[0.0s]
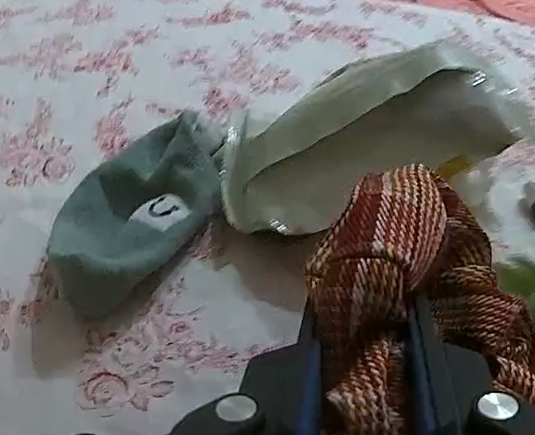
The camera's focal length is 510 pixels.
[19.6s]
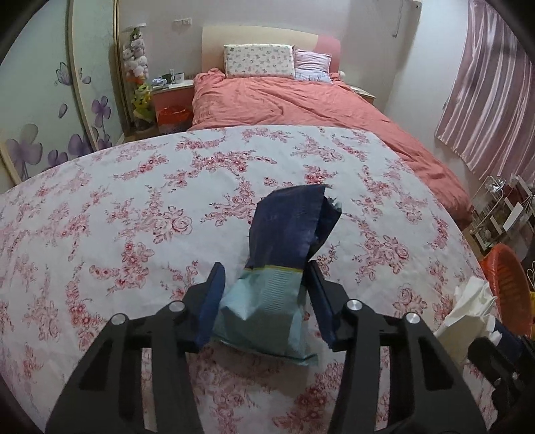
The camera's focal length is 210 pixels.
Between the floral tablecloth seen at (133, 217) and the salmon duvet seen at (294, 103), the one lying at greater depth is the salmon duvet.
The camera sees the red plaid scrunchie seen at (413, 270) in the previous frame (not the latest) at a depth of 10.4 centimeters.
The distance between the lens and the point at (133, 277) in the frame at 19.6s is 12.1 centimeters.
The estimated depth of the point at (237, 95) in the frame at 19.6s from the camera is 112.8 centimeters.
